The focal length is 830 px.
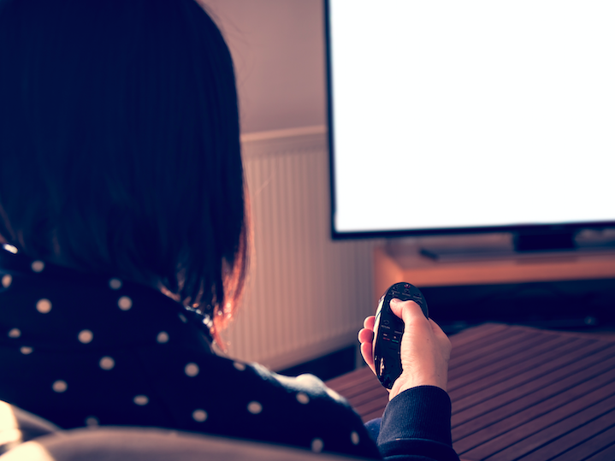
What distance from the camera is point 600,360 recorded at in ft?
5.30

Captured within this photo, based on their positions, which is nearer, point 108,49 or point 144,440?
point 144,440

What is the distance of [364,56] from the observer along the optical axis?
2441 mm

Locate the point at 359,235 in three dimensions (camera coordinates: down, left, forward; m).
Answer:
(0.02, -0.16, 2.54)

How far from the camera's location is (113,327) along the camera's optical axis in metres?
0.59

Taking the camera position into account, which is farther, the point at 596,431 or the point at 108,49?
the point at 596,431

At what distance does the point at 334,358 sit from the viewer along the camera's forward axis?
3045 millimetres

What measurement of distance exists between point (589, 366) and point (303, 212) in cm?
136

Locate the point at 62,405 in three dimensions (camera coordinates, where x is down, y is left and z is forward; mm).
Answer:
(122, 170, 580)

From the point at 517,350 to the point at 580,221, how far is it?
0.96m

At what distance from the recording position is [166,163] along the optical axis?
648 mm

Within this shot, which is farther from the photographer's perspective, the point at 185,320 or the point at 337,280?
the point at 337,280

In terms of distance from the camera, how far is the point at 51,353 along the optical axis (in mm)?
593

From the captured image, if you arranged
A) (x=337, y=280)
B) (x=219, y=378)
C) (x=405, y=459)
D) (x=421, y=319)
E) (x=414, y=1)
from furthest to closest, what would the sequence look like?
(x=337, y=280) > (x=414, y=1) > (x=421, y=319) > (x=405, y=459) > (x=219, y=378)

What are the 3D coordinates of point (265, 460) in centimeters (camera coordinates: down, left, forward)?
(10, 2, 36)

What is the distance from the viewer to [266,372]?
1.98 feet

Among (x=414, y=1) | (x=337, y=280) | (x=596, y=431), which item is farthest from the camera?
(x=337, y=280)

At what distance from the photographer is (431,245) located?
8.89 ft

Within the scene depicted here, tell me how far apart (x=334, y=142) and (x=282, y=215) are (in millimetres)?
356

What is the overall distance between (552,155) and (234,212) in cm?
195

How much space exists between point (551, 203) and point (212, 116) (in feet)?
6.64

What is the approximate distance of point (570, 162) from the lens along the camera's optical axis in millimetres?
2493

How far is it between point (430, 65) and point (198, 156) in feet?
6.18
